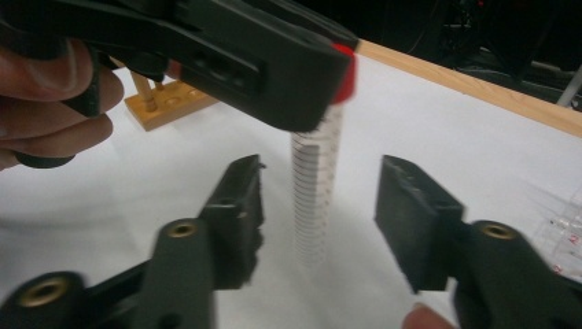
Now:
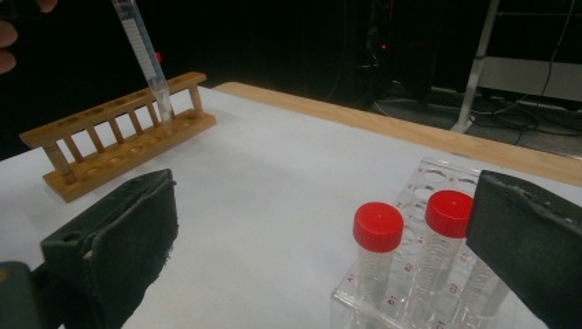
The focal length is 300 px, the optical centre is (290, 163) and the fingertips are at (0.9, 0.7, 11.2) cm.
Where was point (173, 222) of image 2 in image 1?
[466, 258]
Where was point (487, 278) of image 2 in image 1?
out of view
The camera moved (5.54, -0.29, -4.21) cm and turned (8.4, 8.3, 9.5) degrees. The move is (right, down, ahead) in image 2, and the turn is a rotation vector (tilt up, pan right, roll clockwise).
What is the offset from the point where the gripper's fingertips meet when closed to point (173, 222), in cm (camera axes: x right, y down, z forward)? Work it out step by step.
Match in image 1: (466, 258)
Lens distortion: small
Corrected for the turn = (466, 258) rotated by (-8.4, -8.3, -9.5) degrees = (435, 273)
Parallax in x = 435 - 173 = 262 px
Pixels from centre = 435 - 290 = 145 px
Depth = (focal length × move right - pixels from centre × move ahead) / parallax = (300 × 5.54 - 145 × (-4.21)) / 262 = (1662 - (-610.45)) / 262 = 2272.45 / 262 = 8.7 cm
Right of the camera = (x - centre x) × depth / focal length = (173 - 290) × 8.7 / 300 = -3.4 cm
Down from the camera = (y - centre y) × depth / focal length = (222 - 163) × 8.7 / 300 = 1.7 cm
Offset = (right, down, depth) - fingertips = (-3.4, 1.7, 8.7) - (0.9, 0.7, 11.2) = (-4.3, 1.0, -2.5) cm
Would closing now pinch that exact spot? maybe
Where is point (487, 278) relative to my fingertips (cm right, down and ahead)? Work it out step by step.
Match in image 1: out of view, so can't triangulate
Depth by eye ≈ 14.2 cm
Right of the camera ≈ 9.5 cm
Down from the camera ≈ 5.5 cm
Offset = (right, down, depth) - fingertips = (9.5, 5.5, 14.2) - (0.9, 0.7, 11.2) = (8.6, 4.8, 3.0) cm
Would closing now pinch that exact spot? no
